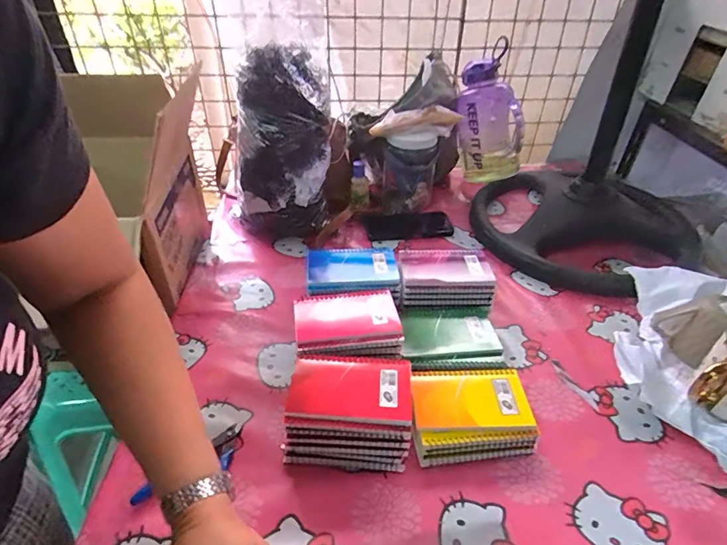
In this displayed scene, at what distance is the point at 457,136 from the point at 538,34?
0.922ft

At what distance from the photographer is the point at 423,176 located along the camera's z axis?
2.893 feet

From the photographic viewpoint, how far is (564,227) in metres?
0.861

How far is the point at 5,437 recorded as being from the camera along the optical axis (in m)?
0.239

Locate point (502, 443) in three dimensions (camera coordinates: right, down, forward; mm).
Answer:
(151, 187, 488)

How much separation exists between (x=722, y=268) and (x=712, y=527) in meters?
0.547

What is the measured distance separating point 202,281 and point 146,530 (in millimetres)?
382

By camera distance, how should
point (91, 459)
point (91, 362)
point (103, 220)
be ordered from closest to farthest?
point (103, 220) < point (91, 362) < point (91, 459)

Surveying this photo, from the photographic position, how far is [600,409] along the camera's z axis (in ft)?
1.791

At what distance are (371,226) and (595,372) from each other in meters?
0.477

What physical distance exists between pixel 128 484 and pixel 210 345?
20.3cm

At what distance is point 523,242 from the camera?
0.778 m

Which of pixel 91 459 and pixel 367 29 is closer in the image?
pixel 367 29

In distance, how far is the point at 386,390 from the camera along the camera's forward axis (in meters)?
0.488

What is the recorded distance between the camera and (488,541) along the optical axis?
17.03 inches

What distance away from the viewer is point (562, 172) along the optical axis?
1.009m

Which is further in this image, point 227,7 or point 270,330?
point 227,7

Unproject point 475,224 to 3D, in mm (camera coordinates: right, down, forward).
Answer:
(211, -91, 848)

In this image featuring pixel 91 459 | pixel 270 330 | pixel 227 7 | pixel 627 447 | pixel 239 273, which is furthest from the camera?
pixel 91 459

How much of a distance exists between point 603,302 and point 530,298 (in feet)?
0.358

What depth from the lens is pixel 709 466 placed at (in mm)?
486

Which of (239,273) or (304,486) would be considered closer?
(304,486)

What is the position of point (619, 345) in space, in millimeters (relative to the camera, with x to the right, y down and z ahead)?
(327, 93, 572)
